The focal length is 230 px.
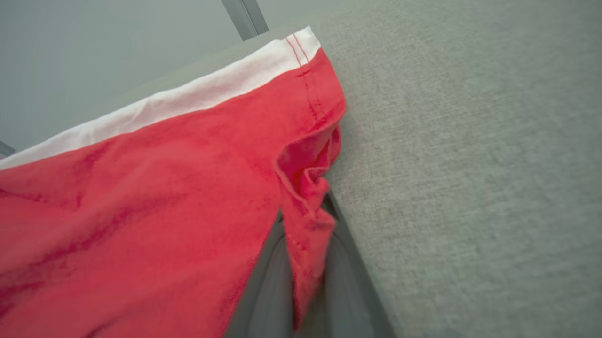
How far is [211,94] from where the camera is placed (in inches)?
5.90

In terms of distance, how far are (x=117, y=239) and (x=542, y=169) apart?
0.18 meters

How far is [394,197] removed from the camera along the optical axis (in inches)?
3.57

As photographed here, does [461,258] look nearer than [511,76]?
Yes

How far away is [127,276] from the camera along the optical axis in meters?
0.10

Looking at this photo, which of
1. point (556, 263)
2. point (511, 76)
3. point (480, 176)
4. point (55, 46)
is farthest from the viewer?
point (55, 46)

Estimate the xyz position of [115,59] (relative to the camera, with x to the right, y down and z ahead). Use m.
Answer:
(-0.480, -0.283, 0.583)

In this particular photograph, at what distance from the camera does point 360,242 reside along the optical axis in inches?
3.36

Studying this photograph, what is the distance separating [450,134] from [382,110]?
0.03 m

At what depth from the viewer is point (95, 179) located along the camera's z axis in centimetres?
13.9

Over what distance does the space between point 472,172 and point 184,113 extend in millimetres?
158

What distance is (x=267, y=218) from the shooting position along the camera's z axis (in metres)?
0.10

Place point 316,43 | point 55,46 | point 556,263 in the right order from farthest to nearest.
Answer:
point 55,46
point 316,43
point 556,263

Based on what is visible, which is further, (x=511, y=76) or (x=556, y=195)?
(x=511, y=76)

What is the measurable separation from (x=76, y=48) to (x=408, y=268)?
32.88 inches

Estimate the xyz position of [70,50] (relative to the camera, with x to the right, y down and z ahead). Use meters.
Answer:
(-0.581, -0.298, 0.555)

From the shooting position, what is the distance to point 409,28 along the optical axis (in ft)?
0.52

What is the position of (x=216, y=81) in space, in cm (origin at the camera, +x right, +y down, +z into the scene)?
(-5.5, -5.7, 15.1)

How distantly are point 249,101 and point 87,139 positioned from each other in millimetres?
122

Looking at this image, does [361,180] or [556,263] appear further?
[361,180]

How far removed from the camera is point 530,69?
4.11 inches

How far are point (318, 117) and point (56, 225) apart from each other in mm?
161

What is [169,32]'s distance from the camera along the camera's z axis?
54.3 centimetres
